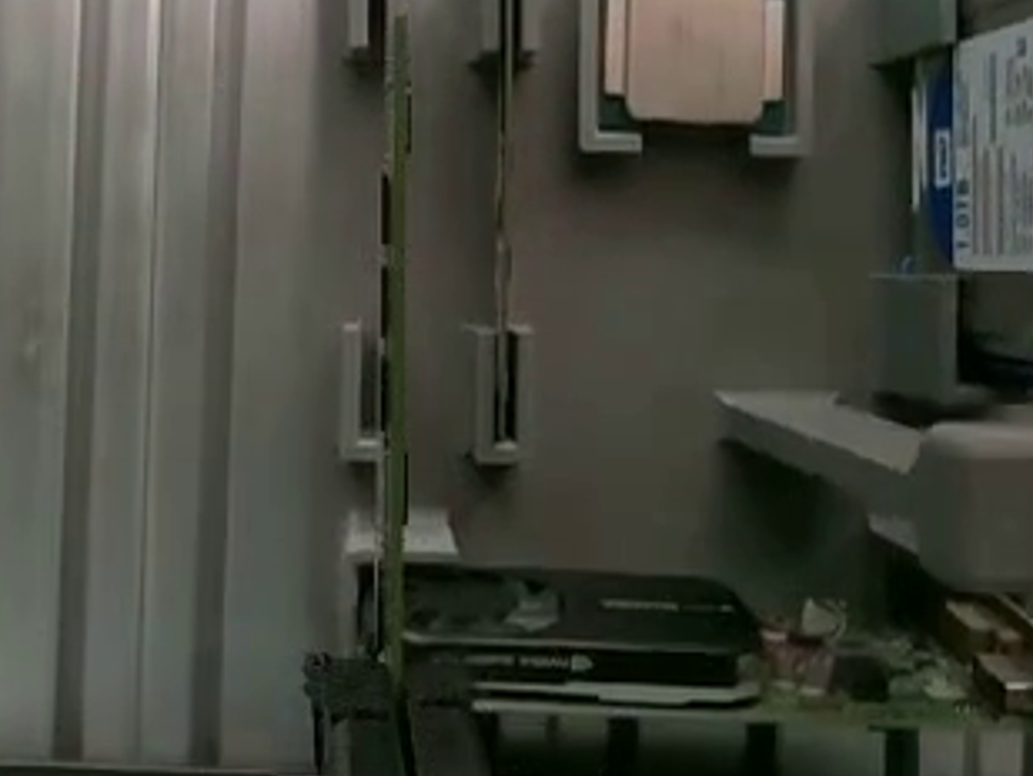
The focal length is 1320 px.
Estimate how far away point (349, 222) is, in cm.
37.7
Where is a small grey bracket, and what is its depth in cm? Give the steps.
Position in the image: (499, 356)
Edge pixels: (498, 332), (498, 466)
Apparent size = 466 - 332 = 134 px
Physical size ≈ 3.5 cm
Distance = focal length * physical size / apparent size = 1320 * 3.5 / 134 = 34.5 cm
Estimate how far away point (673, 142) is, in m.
0.375
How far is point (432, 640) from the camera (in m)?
0.301
